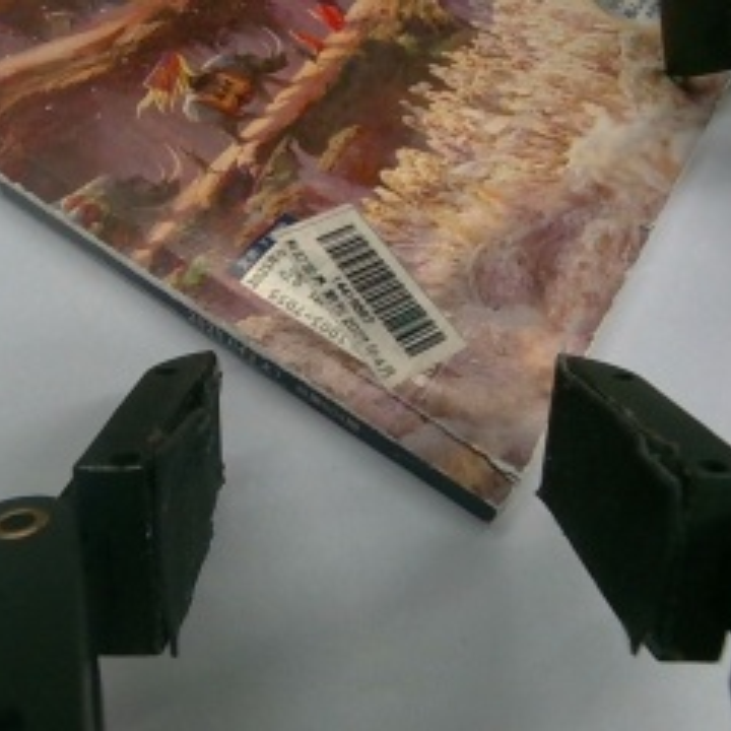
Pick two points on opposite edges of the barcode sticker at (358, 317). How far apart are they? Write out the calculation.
Real size ≈ 3.9 cm
Endpoints: (283, 226), (410, 379)
Size in the image = √((410 - 283)² + (379 - 226)²) = 199 px
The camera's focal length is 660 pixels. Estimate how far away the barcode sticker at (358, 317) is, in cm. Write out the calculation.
Depth = focal length × real size / size in the image = 660 × 3.9 / 199 = 12.9 cm
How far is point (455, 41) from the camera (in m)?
0.161
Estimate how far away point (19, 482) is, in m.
0.106
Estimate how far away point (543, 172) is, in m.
0.146
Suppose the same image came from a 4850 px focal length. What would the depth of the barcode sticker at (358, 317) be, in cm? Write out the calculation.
Depth = focal length × real size / size in the image = 4850 × 3.9 / 199 = 95.1 cm
